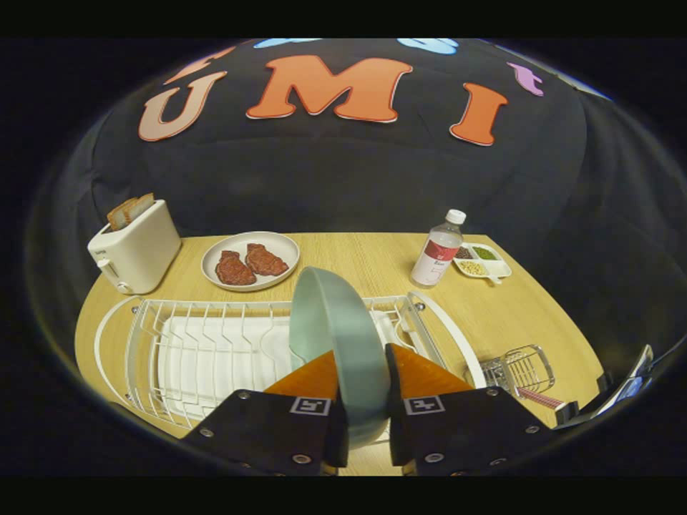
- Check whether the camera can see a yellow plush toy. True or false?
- False.
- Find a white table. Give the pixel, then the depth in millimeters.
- I don't see the white table anywhere in the frame.
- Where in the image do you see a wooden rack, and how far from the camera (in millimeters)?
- The camera can't see the wooden rack from here.
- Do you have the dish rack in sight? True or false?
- True.
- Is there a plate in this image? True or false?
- True.
